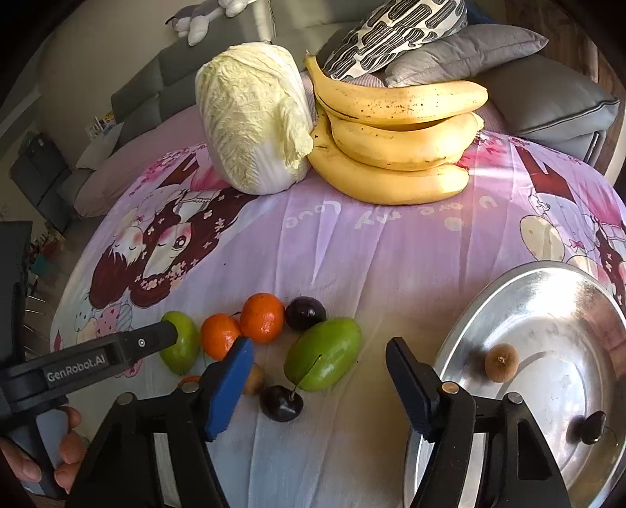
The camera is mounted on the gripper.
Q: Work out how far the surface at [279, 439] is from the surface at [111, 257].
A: It's about 36.8 cm.
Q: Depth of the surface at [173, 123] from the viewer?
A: Maybe 77.9 cm.
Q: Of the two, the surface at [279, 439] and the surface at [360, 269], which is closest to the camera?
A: Pretty sure it's the surface at [279, 439].
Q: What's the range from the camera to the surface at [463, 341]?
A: The depth is 12.0 cm.
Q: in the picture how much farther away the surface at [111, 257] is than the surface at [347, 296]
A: 10.3 cm farther.
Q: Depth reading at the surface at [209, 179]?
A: Estimated at 32.2 cm.
